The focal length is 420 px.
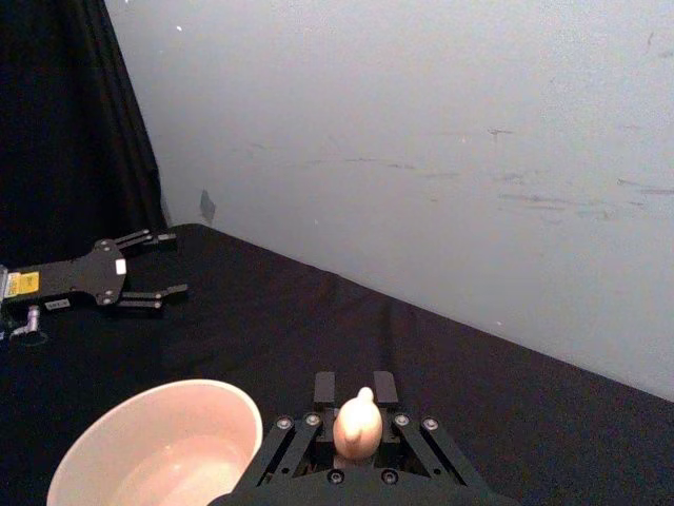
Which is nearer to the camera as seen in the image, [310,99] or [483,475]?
[483,475]

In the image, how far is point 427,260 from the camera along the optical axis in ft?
1.636

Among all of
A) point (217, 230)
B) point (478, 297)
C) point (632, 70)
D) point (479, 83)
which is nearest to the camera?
point (632, 70)

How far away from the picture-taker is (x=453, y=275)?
0.479m

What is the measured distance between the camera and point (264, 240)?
29.25 inches

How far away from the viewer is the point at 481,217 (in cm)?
42.7

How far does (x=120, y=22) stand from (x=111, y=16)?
4.1cm

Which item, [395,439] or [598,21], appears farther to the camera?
[598,21]

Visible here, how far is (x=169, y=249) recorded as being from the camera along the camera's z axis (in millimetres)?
440

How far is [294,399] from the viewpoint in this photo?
1.310 ft

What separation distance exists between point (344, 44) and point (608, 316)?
389mm

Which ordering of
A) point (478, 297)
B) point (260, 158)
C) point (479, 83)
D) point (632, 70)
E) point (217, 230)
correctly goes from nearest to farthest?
point (632, 70)
point (479, 83)
point (478, 297)
point (260, 158)
point (217, 230)

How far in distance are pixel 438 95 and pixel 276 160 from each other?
295 mm

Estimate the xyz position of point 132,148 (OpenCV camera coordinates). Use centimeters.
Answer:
(-45.2, -23.4, 91.8)

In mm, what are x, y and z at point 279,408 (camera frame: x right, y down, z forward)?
(-52, 146, 389)

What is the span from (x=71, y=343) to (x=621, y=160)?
24.42 inches

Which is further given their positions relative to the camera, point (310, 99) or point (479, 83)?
point (310, 99)

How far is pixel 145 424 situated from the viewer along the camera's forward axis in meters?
0.318

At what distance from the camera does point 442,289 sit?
1.630 ft

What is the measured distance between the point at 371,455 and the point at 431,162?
366mm

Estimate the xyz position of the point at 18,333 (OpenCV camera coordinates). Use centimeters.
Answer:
(-26.5, 6.7, 34.3)

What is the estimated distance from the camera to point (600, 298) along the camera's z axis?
372mm

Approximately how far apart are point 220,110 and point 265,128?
121 mm
